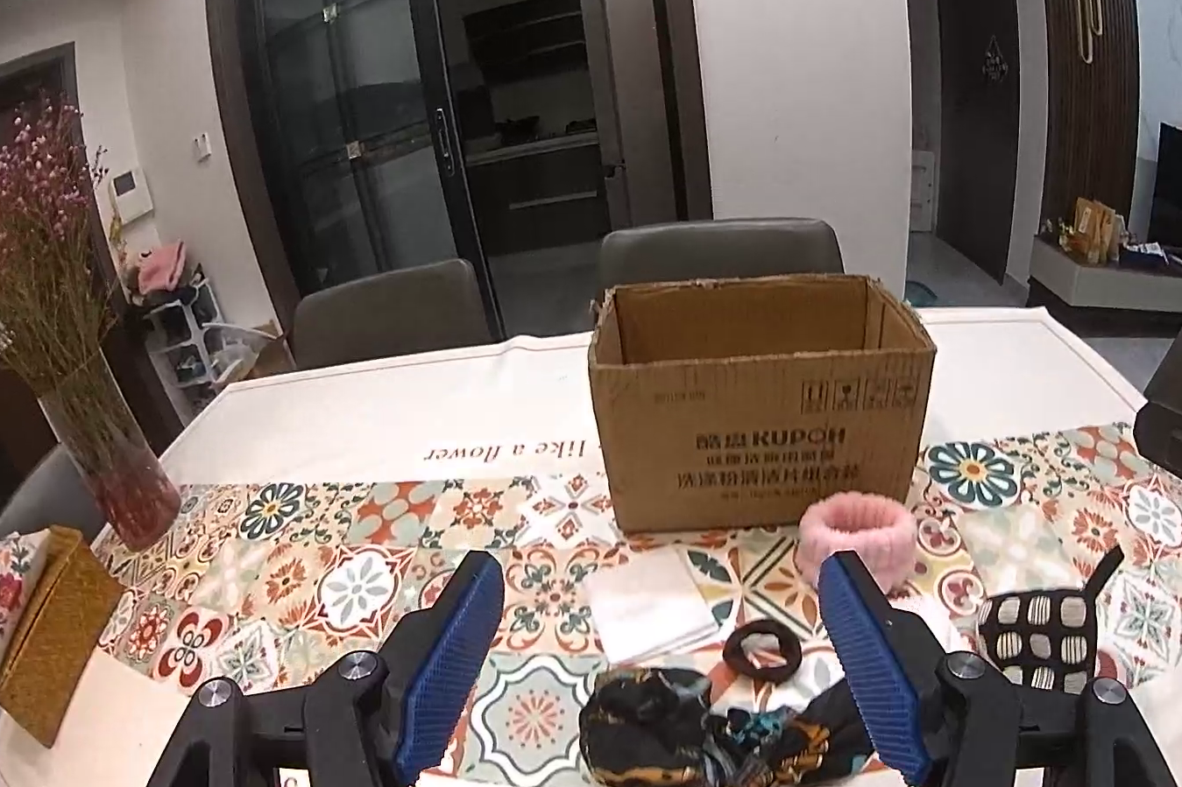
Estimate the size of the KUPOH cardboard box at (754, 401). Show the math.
Real span ~ 22.1 cm
Endpoints: (594, 411), (929, 391)
Apparent span = sqrt((929 - 594)**2 + (411 - 391)**2) = 336 px
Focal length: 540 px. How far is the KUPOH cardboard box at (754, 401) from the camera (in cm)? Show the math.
Depth = focal length * real span / apparent span = 540 * 22.1 / 336 = 35.5 cm
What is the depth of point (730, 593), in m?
0.361
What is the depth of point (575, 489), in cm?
46.7
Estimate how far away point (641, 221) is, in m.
1.613
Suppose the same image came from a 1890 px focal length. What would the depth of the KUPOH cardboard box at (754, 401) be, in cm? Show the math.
Depth = focal length * real span / apparent span = 1890 * 22.1 / 336 = 124.3 cm
